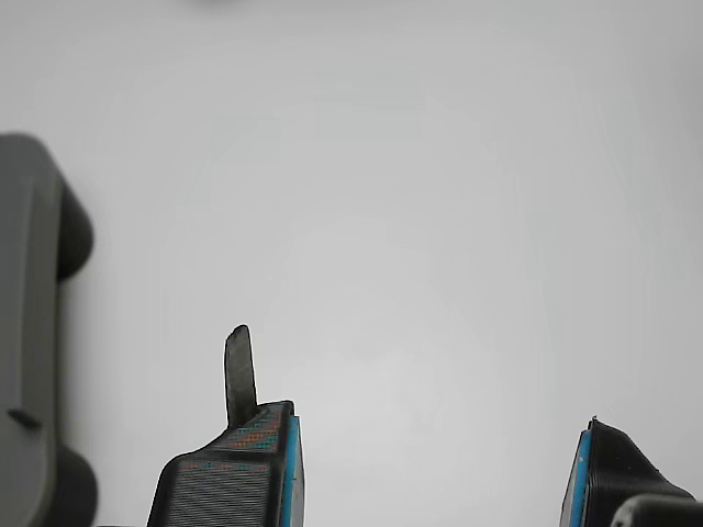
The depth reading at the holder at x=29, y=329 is 237 mm.
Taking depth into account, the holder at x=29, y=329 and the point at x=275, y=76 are 189 mm apart.
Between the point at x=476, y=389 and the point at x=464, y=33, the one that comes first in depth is the point at x=476, y=389.
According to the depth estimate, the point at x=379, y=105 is 355 mm from the camera.
